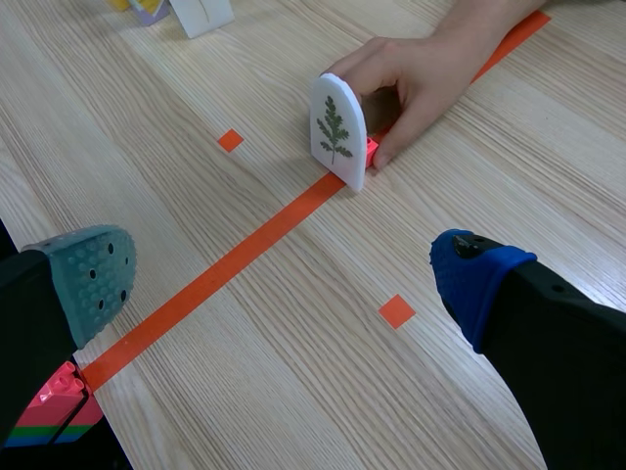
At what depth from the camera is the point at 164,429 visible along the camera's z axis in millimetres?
267

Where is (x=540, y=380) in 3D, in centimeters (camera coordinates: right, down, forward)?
(4.5, 3.0, 7.6)

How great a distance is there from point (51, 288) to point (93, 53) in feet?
1.514

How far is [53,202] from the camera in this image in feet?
1.170

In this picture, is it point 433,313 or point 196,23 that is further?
point 196,23

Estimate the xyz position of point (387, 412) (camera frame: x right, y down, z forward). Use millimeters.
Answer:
(47, 121, 257)

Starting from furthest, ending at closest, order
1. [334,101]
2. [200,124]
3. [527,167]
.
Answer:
[200,124] > [527,167] > [334,101]

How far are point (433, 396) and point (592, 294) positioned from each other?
139mm

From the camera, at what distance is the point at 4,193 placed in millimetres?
366

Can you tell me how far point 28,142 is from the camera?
0.391 meters

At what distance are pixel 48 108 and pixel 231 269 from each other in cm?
29.3

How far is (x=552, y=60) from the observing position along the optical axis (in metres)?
0.364

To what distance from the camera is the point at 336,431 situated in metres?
0.256

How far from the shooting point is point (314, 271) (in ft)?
0.993

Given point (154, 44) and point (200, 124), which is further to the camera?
point (154, 44)

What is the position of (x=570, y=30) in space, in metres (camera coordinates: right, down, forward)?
(0.252, -0.202, 0.377)

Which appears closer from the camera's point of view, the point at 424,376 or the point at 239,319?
the point at 424,376

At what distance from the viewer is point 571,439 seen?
69mm

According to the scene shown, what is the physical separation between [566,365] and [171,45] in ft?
1.575

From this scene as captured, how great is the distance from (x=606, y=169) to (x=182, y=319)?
0.365 m

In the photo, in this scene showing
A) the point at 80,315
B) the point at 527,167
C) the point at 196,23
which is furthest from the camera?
the point at 196,23

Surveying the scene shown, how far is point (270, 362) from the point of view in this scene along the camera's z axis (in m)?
0.278

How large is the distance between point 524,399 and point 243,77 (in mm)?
391
